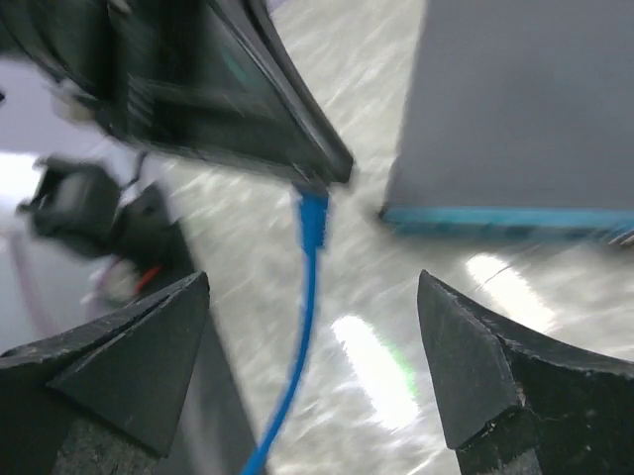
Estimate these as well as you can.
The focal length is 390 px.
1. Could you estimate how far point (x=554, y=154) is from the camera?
About 27.0 cm
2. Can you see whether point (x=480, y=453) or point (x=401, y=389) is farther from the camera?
Point (x=401, y=389)
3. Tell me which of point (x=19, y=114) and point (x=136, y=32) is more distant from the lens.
Point (x=19, y=114)
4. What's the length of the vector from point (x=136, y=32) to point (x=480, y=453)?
About 17.1 cm
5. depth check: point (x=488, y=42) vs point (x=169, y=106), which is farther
Point (x=488, y=42)
